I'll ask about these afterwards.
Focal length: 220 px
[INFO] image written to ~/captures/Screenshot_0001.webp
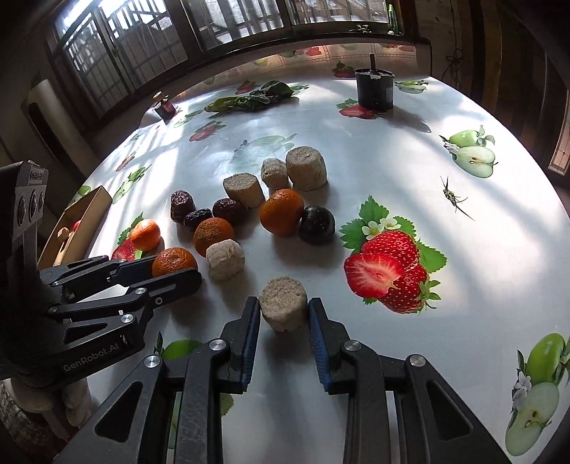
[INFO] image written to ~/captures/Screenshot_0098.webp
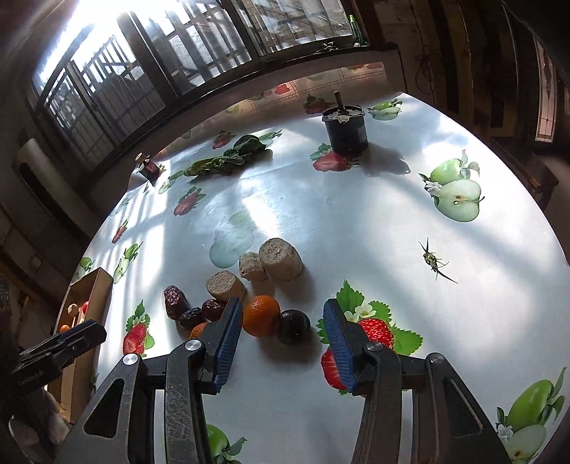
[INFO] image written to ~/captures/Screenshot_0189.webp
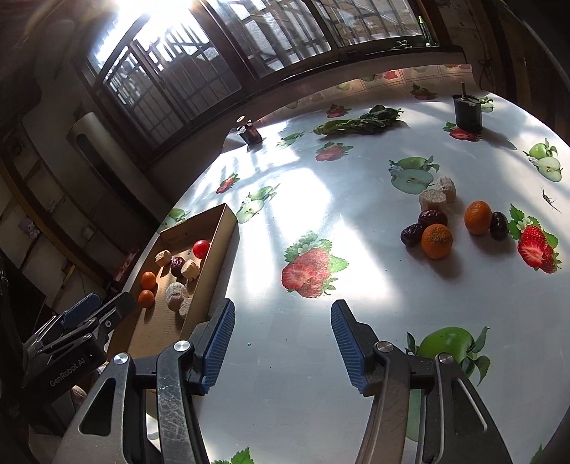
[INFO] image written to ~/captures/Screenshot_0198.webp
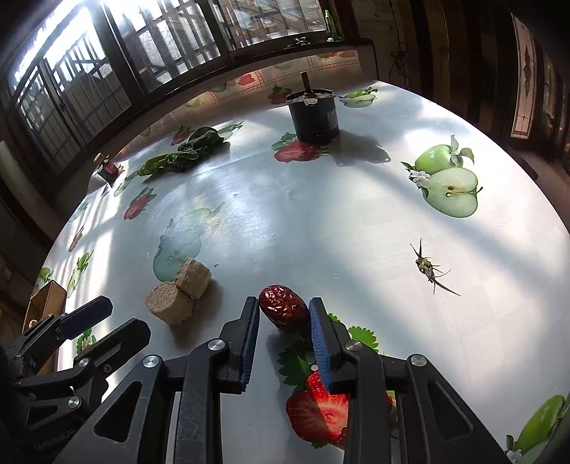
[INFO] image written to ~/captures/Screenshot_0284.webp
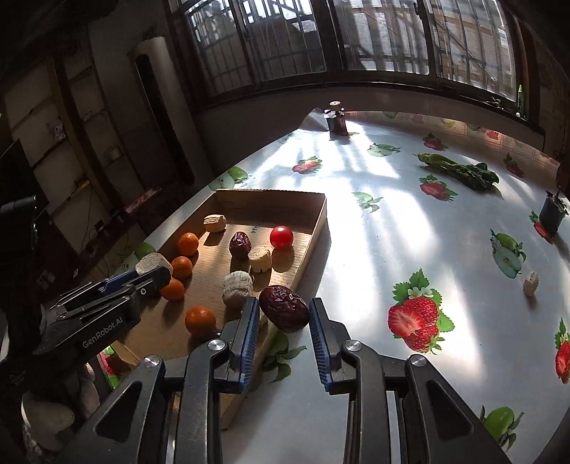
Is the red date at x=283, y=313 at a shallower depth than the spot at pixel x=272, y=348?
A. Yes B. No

A

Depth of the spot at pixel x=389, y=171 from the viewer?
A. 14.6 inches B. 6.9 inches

A

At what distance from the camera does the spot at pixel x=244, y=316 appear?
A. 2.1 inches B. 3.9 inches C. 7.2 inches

B

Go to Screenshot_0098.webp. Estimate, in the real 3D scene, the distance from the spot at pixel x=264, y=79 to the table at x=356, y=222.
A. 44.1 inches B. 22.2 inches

A

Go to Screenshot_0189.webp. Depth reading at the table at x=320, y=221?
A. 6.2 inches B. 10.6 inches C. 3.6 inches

B

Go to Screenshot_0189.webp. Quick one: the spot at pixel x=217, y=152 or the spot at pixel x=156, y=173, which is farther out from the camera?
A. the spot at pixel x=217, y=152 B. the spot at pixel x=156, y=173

B

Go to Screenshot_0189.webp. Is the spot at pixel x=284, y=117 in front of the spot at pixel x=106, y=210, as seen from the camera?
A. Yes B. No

A

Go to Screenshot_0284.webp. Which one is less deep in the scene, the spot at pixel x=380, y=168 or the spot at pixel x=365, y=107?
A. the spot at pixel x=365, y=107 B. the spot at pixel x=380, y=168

B

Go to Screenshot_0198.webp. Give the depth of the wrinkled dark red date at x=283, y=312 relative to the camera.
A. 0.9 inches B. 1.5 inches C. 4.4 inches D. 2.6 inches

C

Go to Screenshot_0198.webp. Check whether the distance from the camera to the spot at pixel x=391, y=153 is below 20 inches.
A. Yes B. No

A

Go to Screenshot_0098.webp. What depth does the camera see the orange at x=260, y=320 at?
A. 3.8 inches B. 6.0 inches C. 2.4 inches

B

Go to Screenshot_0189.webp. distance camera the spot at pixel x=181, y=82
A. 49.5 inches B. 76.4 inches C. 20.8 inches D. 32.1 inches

A

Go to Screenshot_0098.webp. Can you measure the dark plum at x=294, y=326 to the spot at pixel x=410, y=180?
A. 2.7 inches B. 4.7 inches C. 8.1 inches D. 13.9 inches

C

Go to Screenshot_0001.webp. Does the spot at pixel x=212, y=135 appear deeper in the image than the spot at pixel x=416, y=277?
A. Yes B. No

A

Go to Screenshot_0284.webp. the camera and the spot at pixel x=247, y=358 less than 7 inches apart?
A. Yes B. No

A

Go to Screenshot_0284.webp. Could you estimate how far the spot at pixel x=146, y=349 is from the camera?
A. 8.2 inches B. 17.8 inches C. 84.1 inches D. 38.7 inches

A

